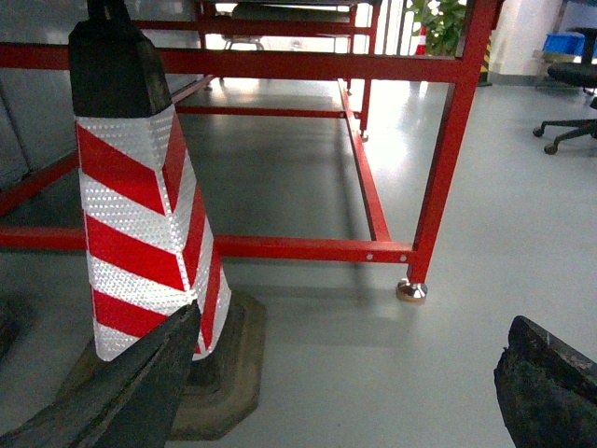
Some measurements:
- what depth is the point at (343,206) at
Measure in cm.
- Looks like 136.2cm.
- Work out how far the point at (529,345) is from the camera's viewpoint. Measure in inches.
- Estimated at 3.5in.
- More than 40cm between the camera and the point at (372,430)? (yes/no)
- yes
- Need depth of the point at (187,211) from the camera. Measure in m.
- About 0.592m.
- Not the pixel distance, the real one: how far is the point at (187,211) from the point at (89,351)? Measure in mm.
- roughly 401mm
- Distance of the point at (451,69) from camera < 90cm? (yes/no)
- yes
